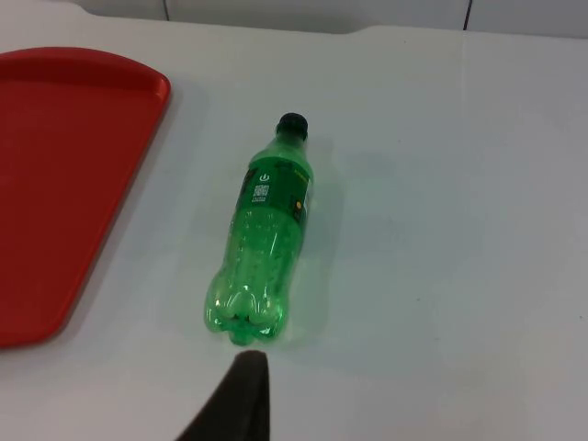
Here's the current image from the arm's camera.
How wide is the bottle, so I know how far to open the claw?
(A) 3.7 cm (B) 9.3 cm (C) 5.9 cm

(C)

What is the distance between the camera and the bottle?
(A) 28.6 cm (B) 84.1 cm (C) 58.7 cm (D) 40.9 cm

(D)

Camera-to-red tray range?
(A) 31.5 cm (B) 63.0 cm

(B)

